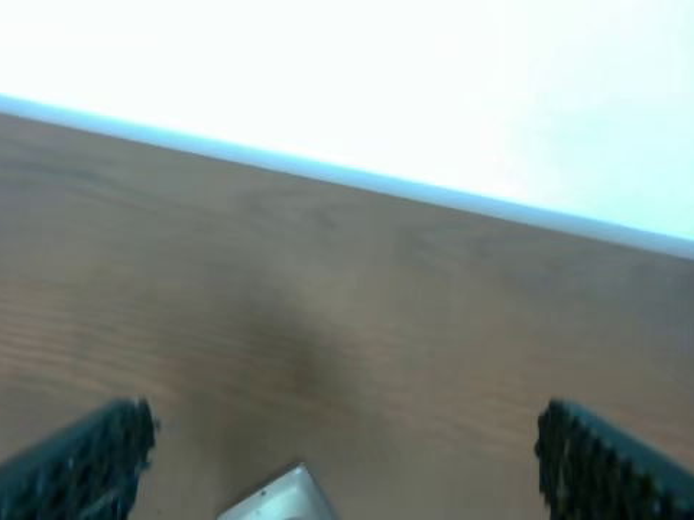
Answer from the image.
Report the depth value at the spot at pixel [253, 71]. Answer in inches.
21.3 in.
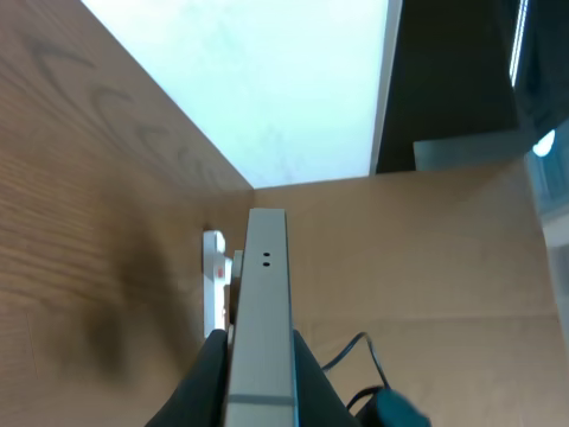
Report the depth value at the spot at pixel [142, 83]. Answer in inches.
22.3 in.
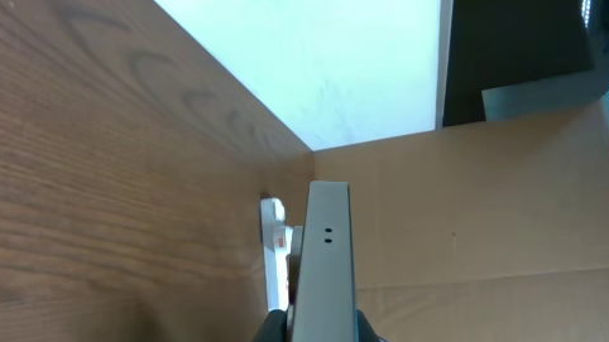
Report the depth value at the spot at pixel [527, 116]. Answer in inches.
41.1 in.
